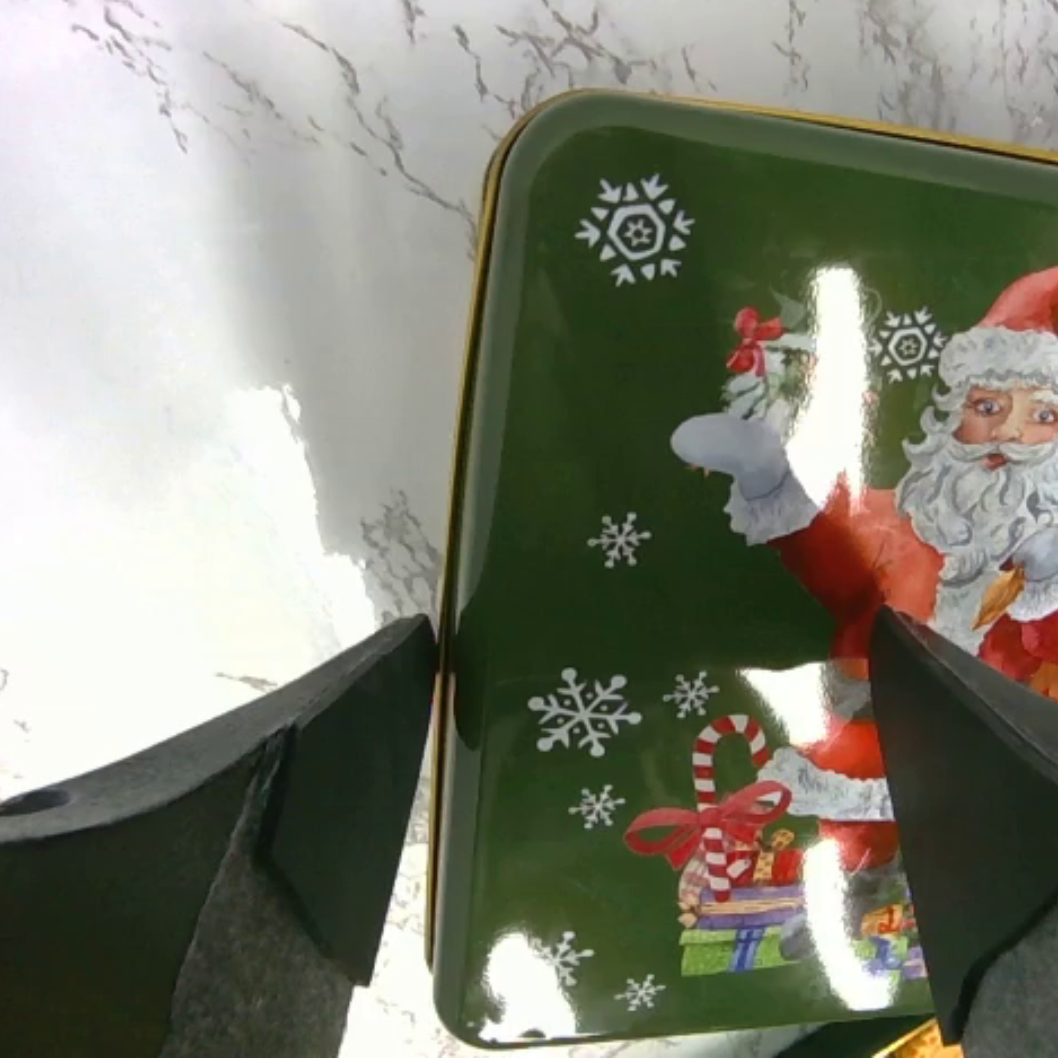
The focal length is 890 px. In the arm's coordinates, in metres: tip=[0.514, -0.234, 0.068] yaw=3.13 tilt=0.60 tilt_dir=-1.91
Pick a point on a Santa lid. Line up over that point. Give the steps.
Santa lid: pixel (869, 427)
Going straight down, the gripper lands at: (648, 630)
Gap right in the picture ≈ 0.033 m
Gap up in the picture ≈ 0.035 m
Picture right, in the arm's axes = (cos(yaw), sin(yaw)) = (cos(3.13), sin(3.13)) = (-1.000, 0.012)
Picture up, in the arm's axes = (-sin(yaw), cos(yaw)) = (-0.012, -1.000)
Move = gap right · picture right + gap up · picture up = 0.033 · (-1.000, 0.012) + 0.035 · (-0.012, -1.000) = (-0.033, -0.035) m
New position = tip + move = (0.514, -0.234) + (-0.033, -0.035) = (0.481, -0.269) m
Distance to move = √((-0.033)² + (-0.035)²) = 0.048 m
Lined up already (within 0.02 m)? 0.048 ≥ 0.02, so no
